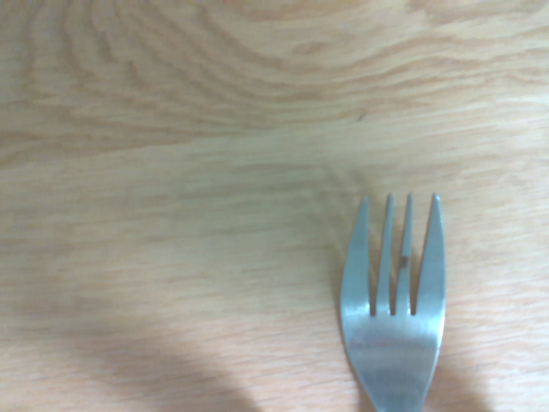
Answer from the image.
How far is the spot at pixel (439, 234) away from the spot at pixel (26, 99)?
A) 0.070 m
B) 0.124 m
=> B
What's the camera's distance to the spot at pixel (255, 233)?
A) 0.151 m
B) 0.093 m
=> A
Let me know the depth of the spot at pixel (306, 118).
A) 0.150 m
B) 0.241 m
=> A
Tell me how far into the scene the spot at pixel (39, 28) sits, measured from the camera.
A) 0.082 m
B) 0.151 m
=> B
